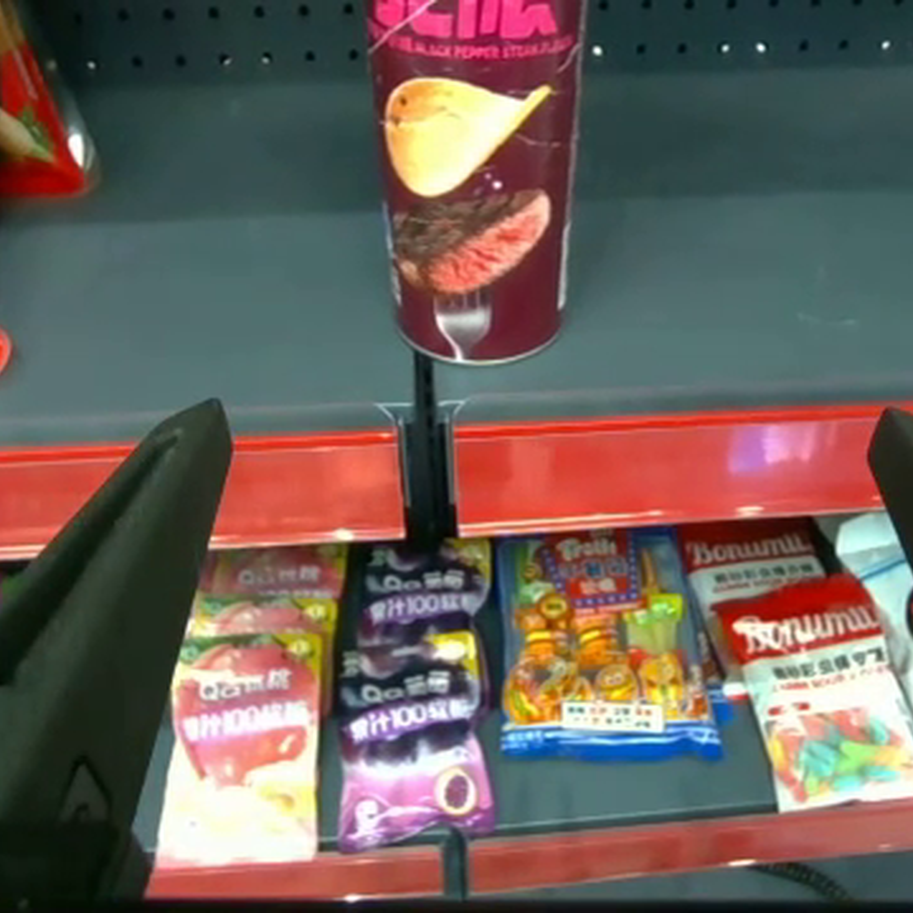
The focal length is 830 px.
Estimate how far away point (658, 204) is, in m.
0.38
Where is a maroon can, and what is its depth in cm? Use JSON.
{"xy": [475, 166], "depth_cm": 24.1}
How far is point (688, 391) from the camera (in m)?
0.30
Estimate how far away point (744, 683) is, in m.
0.66
